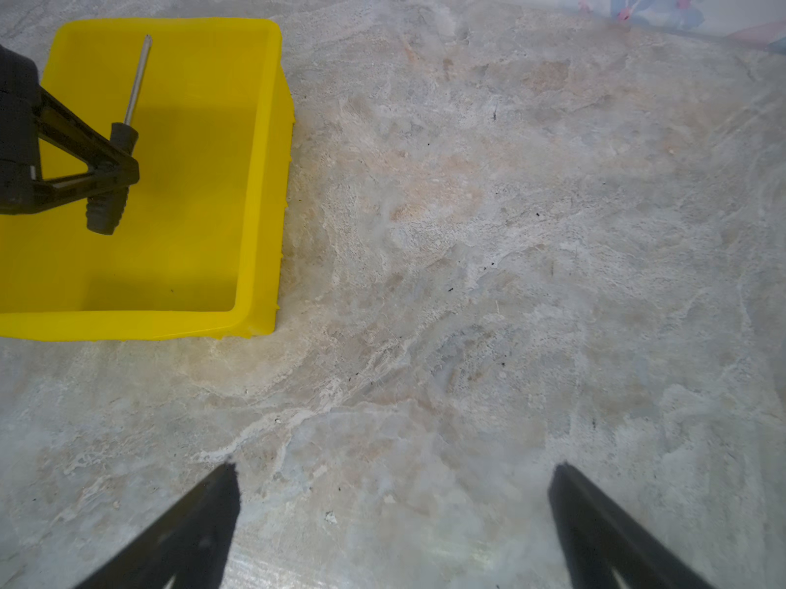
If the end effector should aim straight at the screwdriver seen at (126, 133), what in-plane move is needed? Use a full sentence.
The sideways and vertical offset from the gripper's axis to the screwdriver seen at (126, 133) is 19.6 cm left and 7.6 cm up.
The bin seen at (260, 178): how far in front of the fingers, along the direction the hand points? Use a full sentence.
The approach-axis offset between the TCP and the bin seen at (260, 178) is 17.7 cm.
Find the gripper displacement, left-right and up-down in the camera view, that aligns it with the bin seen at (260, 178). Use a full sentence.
To line the gripper up with the bin seen at (260, 178), it should move 9.3 cm left and 5.0 cm up.
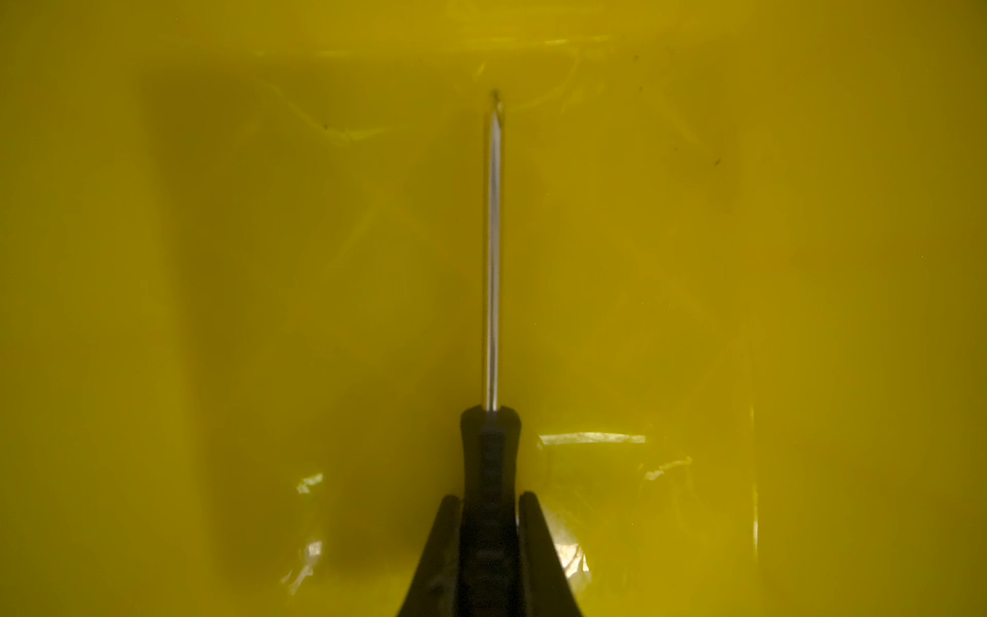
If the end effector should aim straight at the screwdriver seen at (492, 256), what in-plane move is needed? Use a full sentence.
The sideways and vertical offset from the gripper's axis to the screwdriver seen at (492, 256) is 0.3 cm right and 5.8 cm up.
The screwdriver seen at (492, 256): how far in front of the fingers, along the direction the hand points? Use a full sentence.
The approach-axis offset between the TCP and the screwdriver seen at (492, 256) is 3.0 cm.
